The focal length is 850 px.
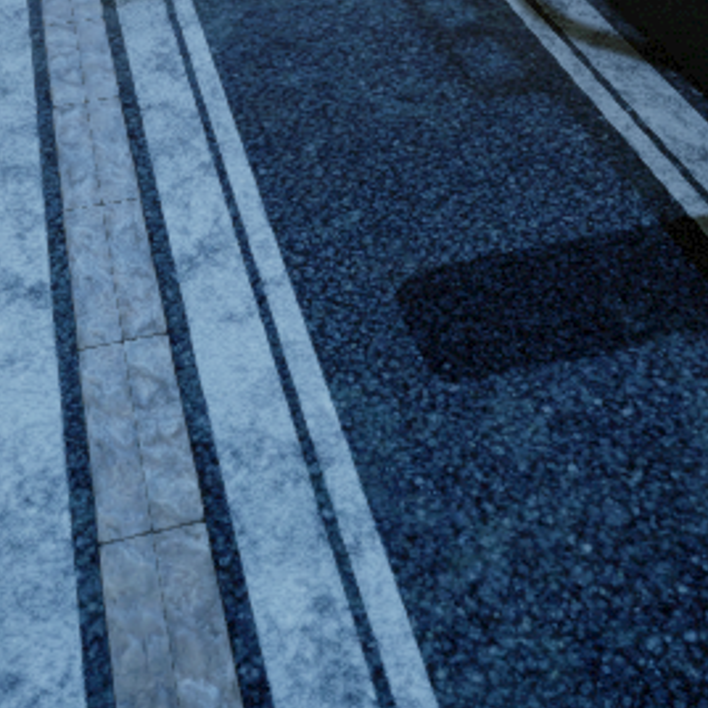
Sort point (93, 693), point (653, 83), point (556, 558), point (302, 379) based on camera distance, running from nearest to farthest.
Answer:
point (93, 693) < point (556, 558) < point (302, 379) < point (653, 83)

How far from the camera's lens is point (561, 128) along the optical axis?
21.5 feet

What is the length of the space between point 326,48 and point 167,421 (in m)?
3.88

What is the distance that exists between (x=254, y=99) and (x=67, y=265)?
2184 millimetres

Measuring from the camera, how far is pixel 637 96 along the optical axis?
6.86 metres

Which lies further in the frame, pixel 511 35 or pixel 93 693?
pixel 511 35

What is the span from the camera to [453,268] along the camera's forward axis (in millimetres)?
5631

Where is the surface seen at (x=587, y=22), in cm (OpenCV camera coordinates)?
(205, -298, 749)

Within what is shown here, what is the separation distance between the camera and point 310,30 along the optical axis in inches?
285

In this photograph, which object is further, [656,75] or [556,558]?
[656,75]

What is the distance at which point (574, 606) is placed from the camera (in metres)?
4.39

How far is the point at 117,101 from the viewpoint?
645 cm

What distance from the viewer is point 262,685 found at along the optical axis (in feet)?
13.4

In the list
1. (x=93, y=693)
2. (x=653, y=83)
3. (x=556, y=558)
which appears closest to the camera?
(x=93, y=693)

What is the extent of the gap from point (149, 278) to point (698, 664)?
3583 mm

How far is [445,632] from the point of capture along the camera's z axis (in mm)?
4263

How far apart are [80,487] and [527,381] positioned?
2.59 metres

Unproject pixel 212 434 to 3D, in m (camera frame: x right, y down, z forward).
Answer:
(-0.82, 0.43, 4.81)

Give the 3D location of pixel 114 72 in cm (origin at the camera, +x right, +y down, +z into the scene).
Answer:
(-203, -238, 669)

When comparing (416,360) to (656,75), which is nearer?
(416,360)

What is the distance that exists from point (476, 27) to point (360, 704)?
5643 millimetres

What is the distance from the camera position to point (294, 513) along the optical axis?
4539mm

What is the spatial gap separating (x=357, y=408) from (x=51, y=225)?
8.36ft
